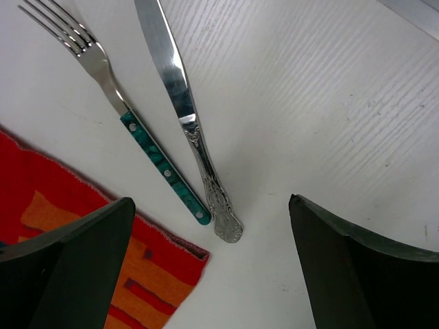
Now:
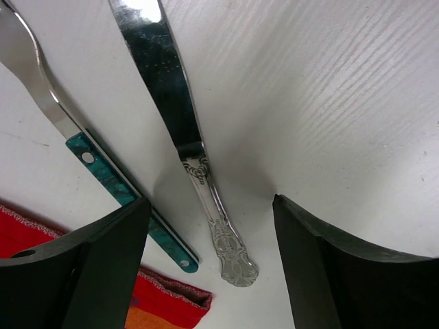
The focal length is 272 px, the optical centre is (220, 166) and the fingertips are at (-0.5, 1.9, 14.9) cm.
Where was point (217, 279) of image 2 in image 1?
[212, 234]
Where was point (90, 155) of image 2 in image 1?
[134, 125]
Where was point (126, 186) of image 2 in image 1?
[156, 148]
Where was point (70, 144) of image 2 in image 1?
[122, 118]
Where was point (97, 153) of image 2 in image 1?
[139, 124]
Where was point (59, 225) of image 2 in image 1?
[102, 184]
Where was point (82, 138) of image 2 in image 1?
[130, 114]
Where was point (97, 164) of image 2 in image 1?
[138, 131]
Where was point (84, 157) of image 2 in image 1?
[130, 127]
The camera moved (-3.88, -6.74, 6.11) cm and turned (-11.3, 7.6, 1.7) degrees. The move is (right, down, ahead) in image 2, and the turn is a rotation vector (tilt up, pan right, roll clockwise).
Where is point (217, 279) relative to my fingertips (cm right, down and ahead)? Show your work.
Same point in image 1: (212, 234)
Lens distortion: small
Without the rotation = (212, 234) rotated by (11.3, -7.6, -1.7) degrees = (177, 180)
Parallax in y = 180 − 279 = -99 px
Pixels from centre = 180 − 166 = 14 px
Depth = (focal length × move down − pixels from centre × move ahead) ÷ parallax = (272 × (-6.74) − 14 × 6.11) ÷ (-99) = (-1833.28 − 85.54) ÷ (-99) = -1918.82 ÷ (-99) = 19.4 cm
Right of the camera = (x − centre x) × depth ÷ focal length = (217 − 220) × 19.4 ÷ 272 = -0.2 cm
Down from the camera = (y − centre y) × depth ÷ focal length = (279 − 166) × 19.4 ÷ 272 = 8.1 cm
Offset = (right, down, depth) − fingertips = (-0.2, 8.1, 19.4) − (-0.5, 1.9, 14.9) = (0.3, 6.2, 4.5) cm
Between the fingers? no
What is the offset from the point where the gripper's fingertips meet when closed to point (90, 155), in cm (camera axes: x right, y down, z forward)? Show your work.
Same point in image 1: (134, 125)
Lens distortion: small
Without the rotation = (134, 125) rotated by (11.3, -7.6, -1.7) degrees = (84, 67)
Parallax in y = 67 − 155 = -88 px
Pixels from centre = 67 − 166 = -99 px
Depth = (focal length × move down − pixels from centre × move ahead) ÷ parallax = (272 × (-6.74) − (-99) × 6.11) ÷ (-88) = (-1833.28 − (-604.89)) ÷ (-88) = -1228.39 ÷ (-88) = 14.0 cm
Right of the camera = (x − centre x) × depth ÷ focal length = (90 − 220) × 14.0 ÷ 272 = -6.7 cm
Down from the camera = (y − centre y) × depth ÷ focal length = (155 − 166) × 14.0 ÷ 272 = -0.6 cm
Offset = (right, down, depth) − fingertips = (-6.7, -0.6, 14.0) − (-0.5, 1.9, 14.9) = (-6.2, -2.5, -0.9) cm
Between the fingers? no
